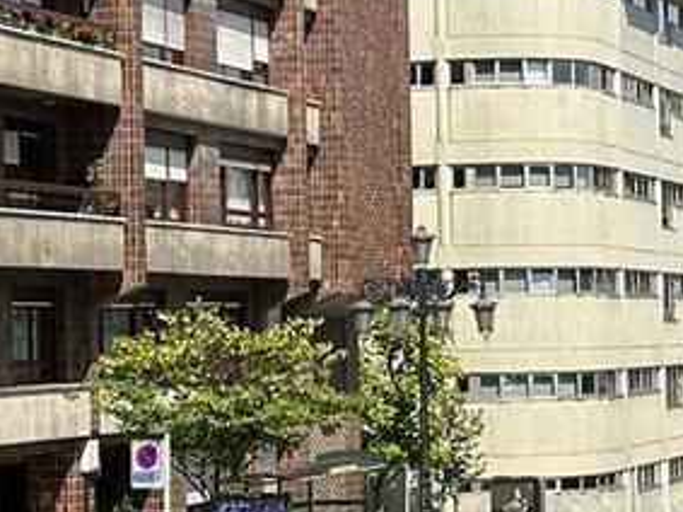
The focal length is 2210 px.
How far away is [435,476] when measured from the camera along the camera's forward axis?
51180mm

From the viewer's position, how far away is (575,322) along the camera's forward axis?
6240 centimetres

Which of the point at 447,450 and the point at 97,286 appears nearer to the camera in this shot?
the point at 97,286

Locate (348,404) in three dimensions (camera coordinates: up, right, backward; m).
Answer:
(-2.77, 0.14, -41.34)

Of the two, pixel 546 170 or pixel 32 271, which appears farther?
pixel 546 170

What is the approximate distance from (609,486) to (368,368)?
15783mm

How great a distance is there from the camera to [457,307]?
204 feet

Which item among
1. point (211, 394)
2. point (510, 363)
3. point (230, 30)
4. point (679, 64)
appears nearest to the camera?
point (211, 394)

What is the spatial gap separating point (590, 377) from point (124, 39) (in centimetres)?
2688

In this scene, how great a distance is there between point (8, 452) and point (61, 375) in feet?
7.13

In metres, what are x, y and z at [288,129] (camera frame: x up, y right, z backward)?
(2.64, -1.09, -46.17)

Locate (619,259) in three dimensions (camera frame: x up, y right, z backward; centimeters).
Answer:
(-11, 818, -6483)

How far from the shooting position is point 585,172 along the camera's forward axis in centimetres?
6301

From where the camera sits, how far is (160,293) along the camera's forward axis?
1691 inches

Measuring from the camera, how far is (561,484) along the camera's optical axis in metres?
61.4

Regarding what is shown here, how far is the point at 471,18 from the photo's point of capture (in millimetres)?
62228

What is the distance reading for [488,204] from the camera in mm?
62460

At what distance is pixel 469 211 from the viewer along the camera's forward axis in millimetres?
62530

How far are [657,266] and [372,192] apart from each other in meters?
19.9

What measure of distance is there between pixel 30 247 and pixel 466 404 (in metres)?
21.3

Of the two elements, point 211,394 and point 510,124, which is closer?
point 211,394

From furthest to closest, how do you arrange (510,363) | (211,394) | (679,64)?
(679,64)
(510,363)
(211,394)

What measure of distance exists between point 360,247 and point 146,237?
10028mm
